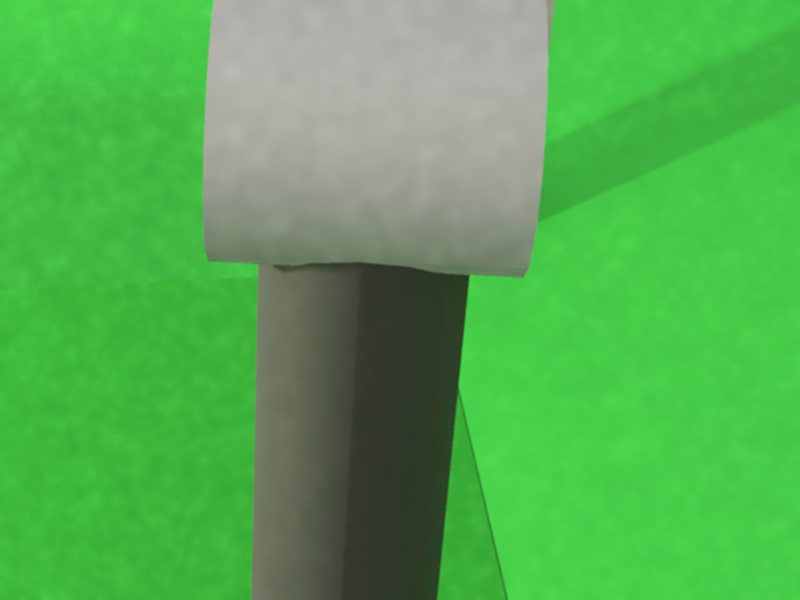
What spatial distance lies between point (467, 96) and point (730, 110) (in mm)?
2074

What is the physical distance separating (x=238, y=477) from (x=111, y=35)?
155.8 centimetres

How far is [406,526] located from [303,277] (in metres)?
0.125

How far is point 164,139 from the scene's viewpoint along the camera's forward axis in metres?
2.588

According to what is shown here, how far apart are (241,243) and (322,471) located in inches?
4.52

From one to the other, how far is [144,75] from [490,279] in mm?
560

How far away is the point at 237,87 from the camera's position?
0.669m

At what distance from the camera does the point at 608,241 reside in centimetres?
249.3

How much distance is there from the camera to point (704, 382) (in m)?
2.325

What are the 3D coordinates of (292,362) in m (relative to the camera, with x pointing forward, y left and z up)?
(0.750, 0.038, -0.022)

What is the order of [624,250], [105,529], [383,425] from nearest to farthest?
[383,425], [105,529], [624,250]

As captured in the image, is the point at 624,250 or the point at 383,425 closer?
the point at 383,425

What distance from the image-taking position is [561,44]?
2.785 metres

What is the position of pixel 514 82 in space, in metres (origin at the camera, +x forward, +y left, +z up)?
(0.673, -0.036, 0.069)

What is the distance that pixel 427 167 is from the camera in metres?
0.674

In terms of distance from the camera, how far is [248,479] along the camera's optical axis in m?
1.275

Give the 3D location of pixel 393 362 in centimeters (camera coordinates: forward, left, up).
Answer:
(73.9, 0.2, -2.2)

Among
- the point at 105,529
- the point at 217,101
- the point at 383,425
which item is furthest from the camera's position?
the point at 105,529

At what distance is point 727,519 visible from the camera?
2.177 metres

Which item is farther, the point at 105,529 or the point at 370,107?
the point at 105,529

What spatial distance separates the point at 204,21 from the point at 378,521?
2053 millimetres

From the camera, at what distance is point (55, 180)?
2.518 m

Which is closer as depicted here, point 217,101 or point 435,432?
point 217,101
